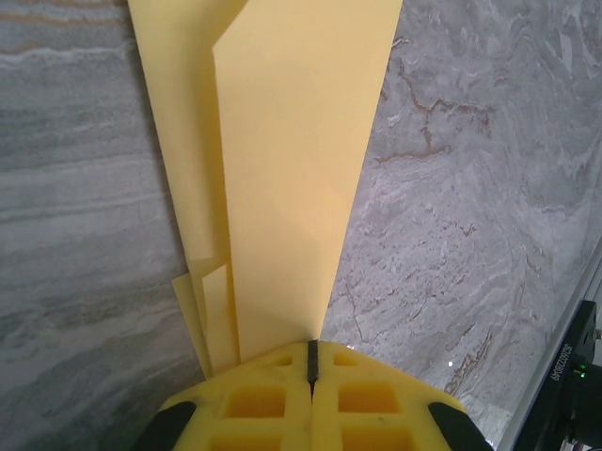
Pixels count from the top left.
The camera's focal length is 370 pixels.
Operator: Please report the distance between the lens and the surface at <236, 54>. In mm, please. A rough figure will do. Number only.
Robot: 70
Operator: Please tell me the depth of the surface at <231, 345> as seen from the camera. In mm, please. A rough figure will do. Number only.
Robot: 78
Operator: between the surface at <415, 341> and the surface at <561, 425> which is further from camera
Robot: surface at <561, 425>
